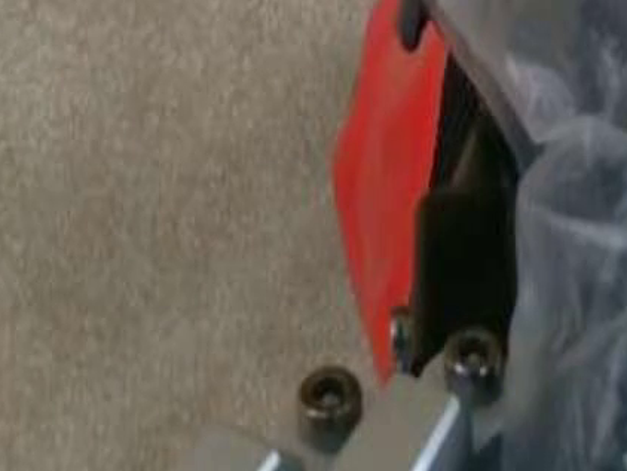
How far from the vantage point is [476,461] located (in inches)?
3.81

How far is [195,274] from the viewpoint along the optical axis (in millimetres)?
409

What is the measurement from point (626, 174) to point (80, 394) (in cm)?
35.5

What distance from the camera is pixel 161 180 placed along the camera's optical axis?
41.1 centimetres

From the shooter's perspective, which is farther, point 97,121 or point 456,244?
point 97,121

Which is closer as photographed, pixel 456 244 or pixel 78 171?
pixel 456 244

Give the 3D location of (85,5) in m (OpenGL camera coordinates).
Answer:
(-0.122, 0.095, -0.417)

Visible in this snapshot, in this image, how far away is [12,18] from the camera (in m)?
0.411

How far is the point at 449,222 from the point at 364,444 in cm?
4.7

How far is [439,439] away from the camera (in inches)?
3.36

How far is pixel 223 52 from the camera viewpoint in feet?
1.391

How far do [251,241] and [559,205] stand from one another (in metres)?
0.338

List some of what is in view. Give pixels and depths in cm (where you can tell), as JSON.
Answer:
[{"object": "bag", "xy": [623, 14], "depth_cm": 8.1}, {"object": "red wall", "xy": [385, 162]}]

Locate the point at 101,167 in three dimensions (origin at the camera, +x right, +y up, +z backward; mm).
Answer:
(-109, 28, -408)

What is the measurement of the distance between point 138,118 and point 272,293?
0.101 meters

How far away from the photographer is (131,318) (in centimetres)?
40.2

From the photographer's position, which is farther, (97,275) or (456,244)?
(97,275)

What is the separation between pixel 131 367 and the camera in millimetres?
400
